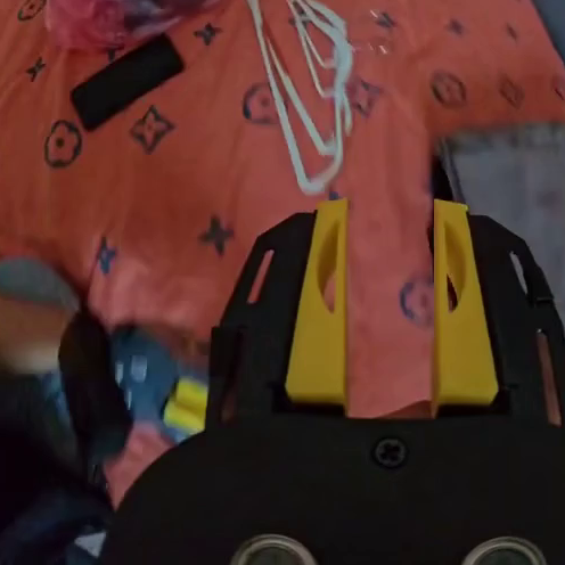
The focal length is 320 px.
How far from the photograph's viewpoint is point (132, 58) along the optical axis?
41.1 cm

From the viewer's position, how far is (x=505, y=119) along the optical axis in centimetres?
41.9

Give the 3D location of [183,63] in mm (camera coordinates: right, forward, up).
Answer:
(-174, 414, 315)

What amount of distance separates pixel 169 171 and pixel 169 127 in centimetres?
6.6

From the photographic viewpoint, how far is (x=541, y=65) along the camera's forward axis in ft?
1.368

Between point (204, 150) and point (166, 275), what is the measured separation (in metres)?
0.171

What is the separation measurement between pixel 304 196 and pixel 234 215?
98mm

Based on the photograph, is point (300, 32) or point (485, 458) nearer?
point (485, 458)

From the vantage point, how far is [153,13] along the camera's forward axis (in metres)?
0.371

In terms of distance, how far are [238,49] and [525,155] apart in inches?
18.33

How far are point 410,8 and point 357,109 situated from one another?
28.4 cm

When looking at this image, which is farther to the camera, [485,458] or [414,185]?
[414,185]

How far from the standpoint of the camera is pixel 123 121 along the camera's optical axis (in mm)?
415

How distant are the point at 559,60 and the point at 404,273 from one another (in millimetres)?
668

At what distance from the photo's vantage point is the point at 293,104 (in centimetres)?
41.9

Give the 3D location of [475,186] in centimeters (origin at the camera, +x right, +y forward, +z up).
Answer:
(23.6, 33.0, 11.3)

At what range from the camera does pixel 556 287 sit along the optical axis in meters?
0.313

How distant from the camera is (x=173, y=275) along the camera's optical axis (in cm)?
42.1

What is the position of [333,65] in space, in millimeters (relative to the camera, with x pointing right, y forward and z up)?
(62, 419, 335)

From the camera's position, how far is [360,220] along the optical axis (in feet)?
1.392

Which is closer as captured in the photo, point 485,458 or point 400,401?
point 485,458
